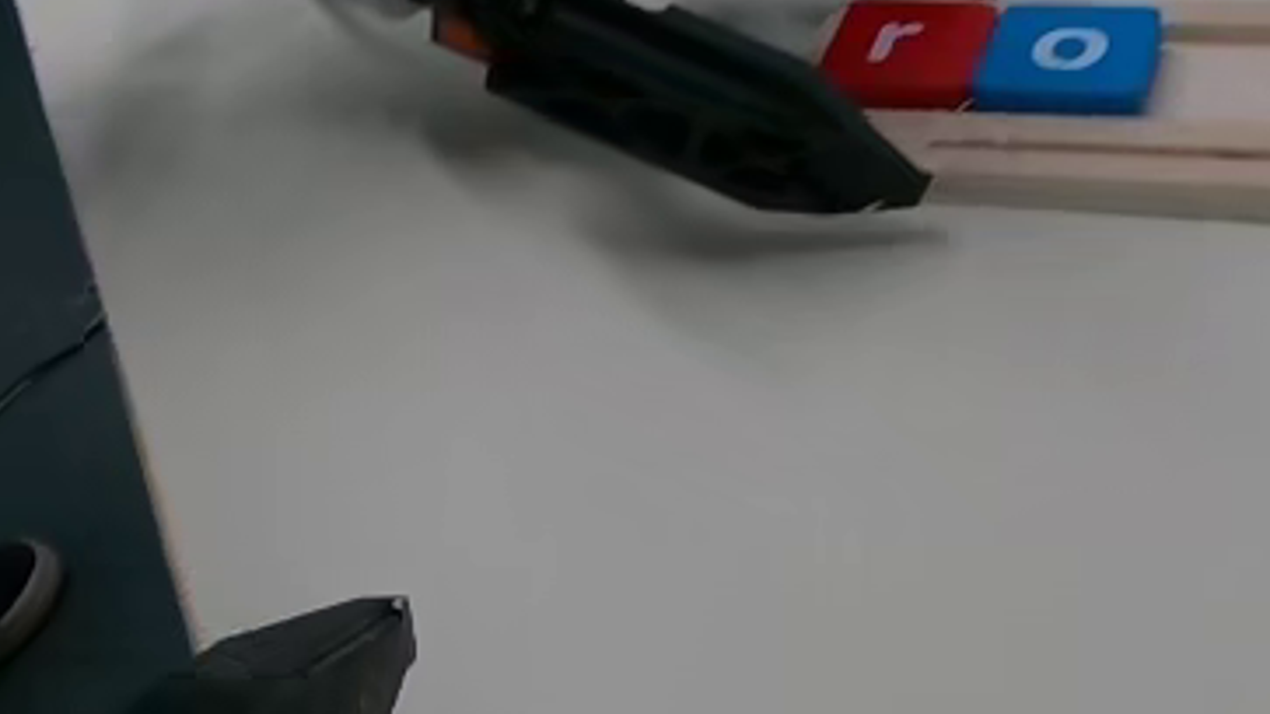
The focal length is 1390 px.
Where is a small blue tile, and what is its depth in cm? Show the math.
Pixel: (1061, 57)
Edge pixels: (984, 61), (1159, 61)
Size in pixels = 1159 - 984 = 175 px
True size ~ 3.3 cm
Distance from the camera = focal length * true size / size in pixels = 1390 * 3.3 / 175 = 26.2 cm
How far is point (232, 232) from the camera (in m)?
0.297
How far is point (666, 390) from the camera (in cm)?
23.9
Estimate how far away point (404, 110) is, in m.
0.312
